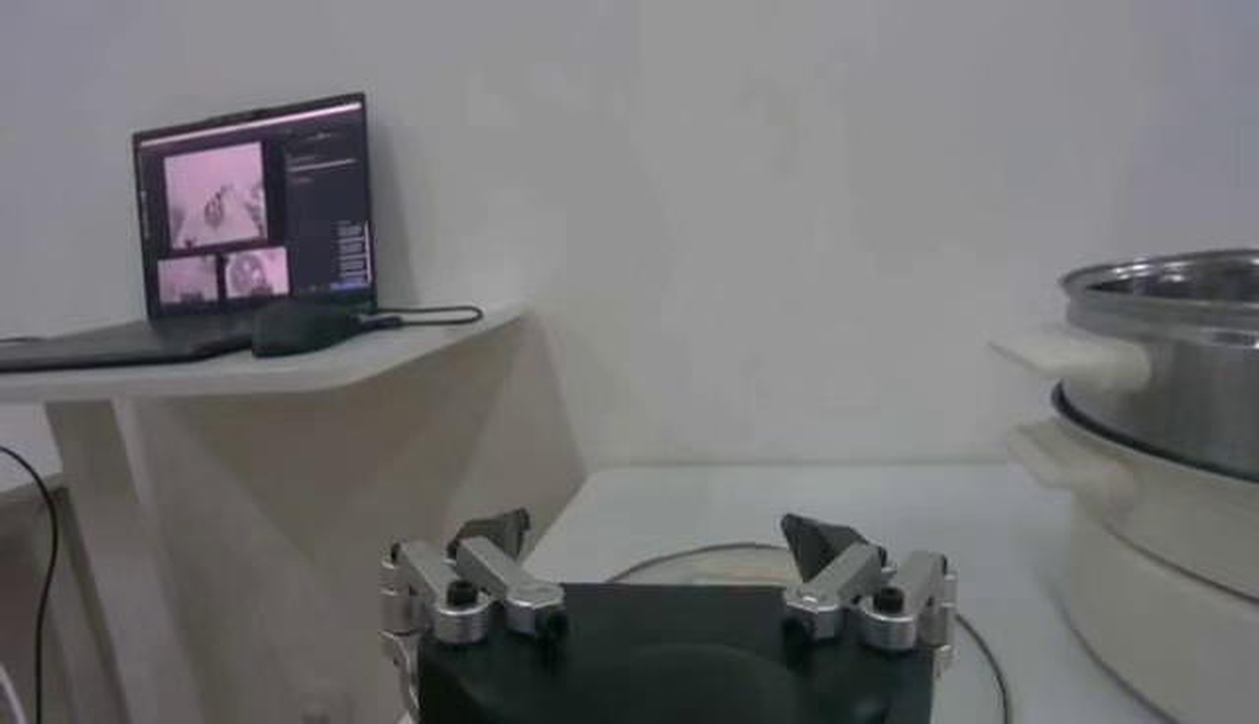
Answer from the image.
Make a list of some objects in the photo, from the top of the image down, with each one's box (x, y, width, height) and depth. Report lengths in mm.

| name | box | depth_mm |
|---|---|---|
| black laptop | [0, 94, 376, 278] | 787 |
| stainless steel steamer pot | [993, 250, 266, 232] | 297 |
| black computer mouse | [252, 299, 114, 59] | 514 |
| white electric pot | [1009, 417, 250, 191] | 293 |
| white electric pot | [1066, 506, 193, 218] | 309 |

